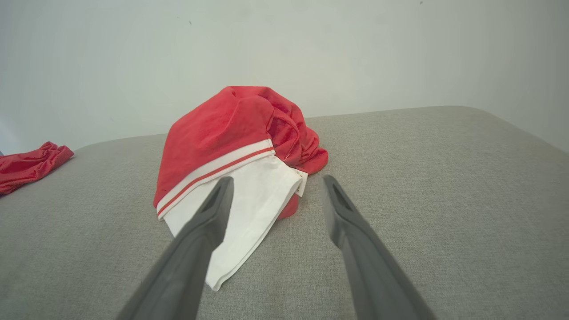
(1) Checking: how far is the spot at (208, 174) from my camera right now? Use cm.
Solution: 23.4 cm
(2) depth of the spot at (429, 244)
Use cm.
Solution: 18.9 cm
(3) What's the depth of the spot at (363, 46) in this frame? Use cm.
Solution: 55.1 cm
